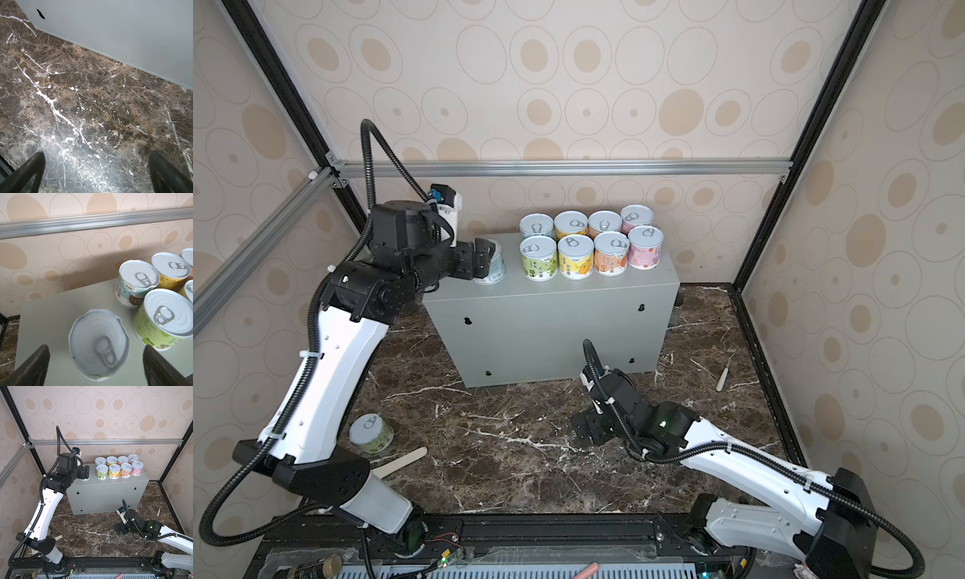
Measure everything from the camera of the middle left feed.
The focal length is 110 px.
The forward offset of the pale teal tin located at (133, 293) from the gripper's fingertips along the gripper's axis is 10.8 cm.
Relative to the jaws, the side-to-side position of the pale teal tin located at (133, 293) is 6.9 cm to the right.
